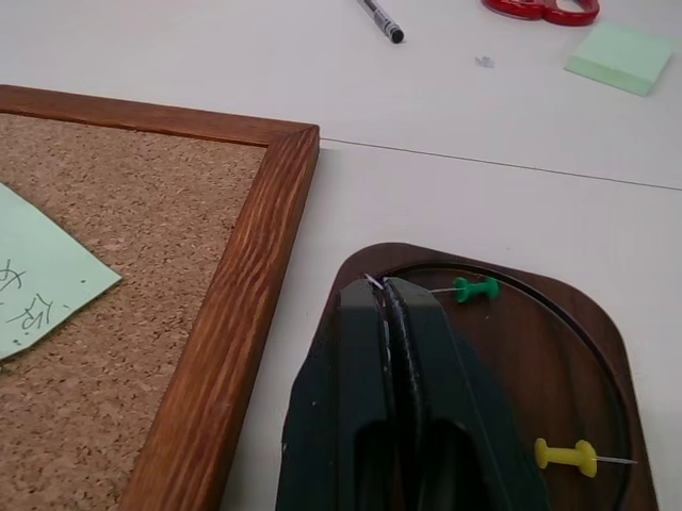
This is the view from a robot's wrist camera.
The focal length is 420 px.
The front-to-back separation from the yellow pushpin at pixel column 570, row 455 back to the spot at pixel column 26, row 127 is 0.069 m.
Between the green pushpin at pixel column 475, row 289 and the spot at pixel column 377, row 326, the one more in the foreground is the spot at pixel column 377, row 326.
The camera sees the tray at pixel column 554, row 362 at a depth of 0.124 m.
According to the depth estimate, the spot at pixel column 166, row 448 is 0.096 m from the camera.
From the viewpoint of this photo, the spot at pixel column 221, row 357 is 0.110 m away.
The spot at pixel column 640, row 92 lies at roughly 0.253 m from the camera.
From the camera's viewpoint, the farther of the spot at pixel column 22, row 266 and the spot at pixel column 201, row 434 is the spot at pixel column 22, row 266.
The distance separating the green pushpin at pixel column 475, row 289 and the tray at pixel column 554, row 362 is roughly 0.031 m.
